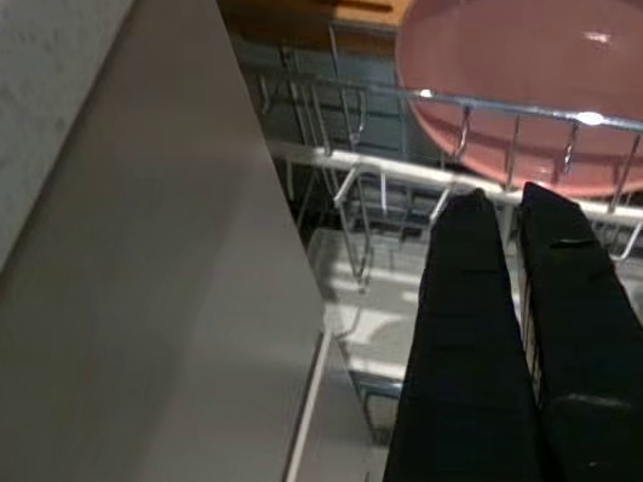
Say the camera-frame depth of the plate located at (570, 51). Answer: Approx. 0.472 m
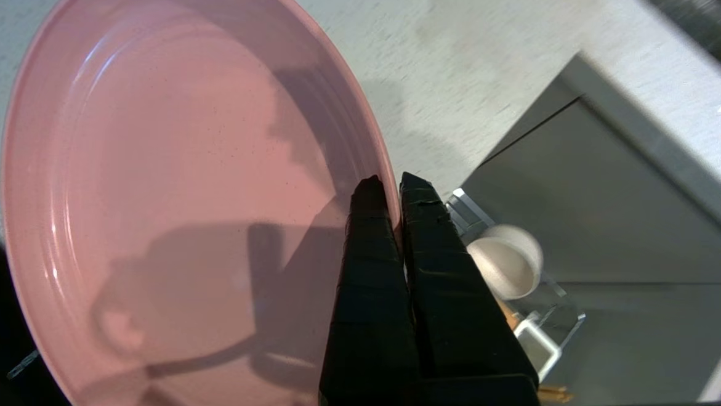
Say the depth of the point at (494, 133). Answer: Approx. 0.371 m
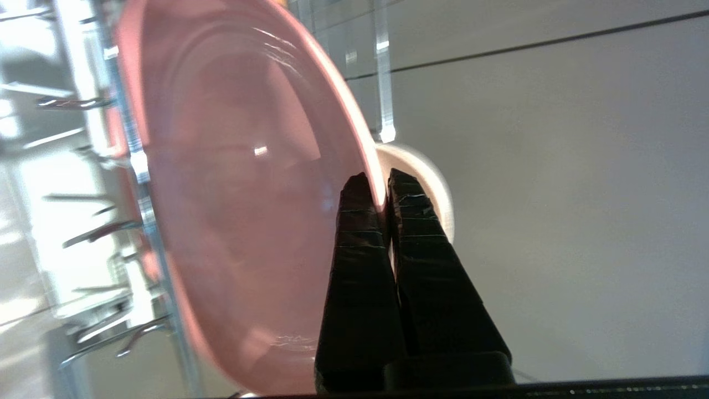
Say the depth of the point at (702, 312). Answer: Approx. 0.248 m
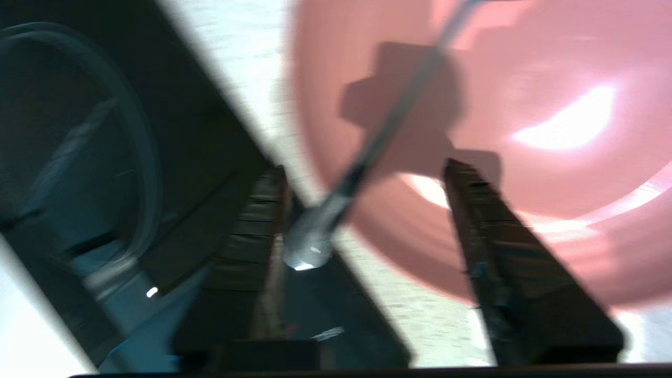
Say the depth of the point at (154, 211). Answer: Approx. 0.233 m
